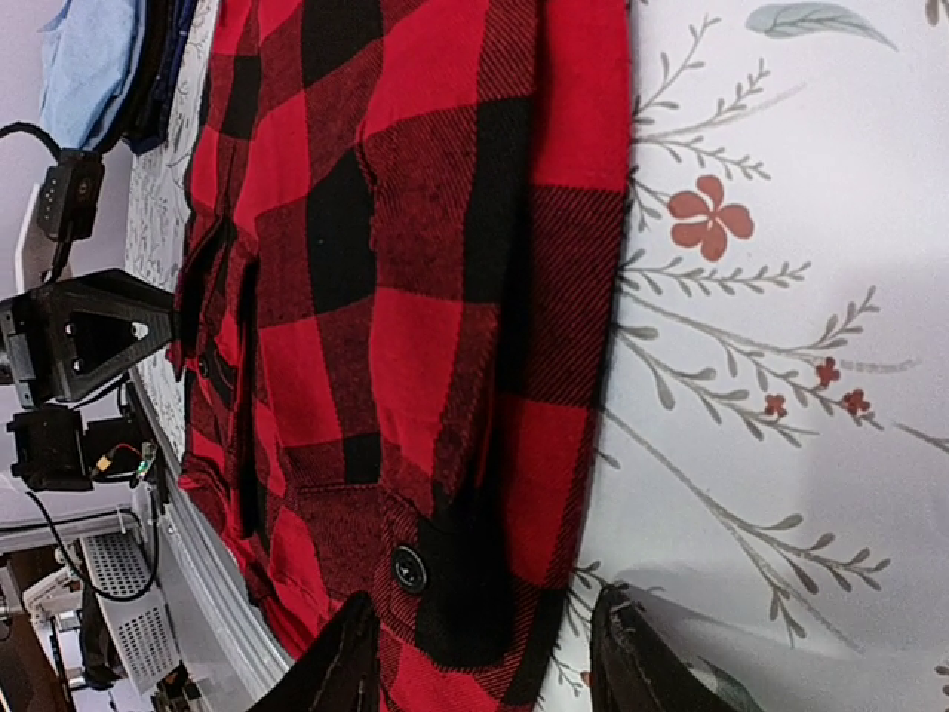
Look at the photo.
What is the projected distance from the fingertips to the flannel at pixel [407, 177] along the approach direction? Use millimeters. 49 mm
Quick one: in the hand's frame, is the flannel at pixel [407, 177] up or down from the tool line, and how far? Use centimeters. up 7.7 cm
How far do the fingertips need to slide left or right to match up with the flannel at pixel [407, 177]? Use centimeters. left 1.6 cm
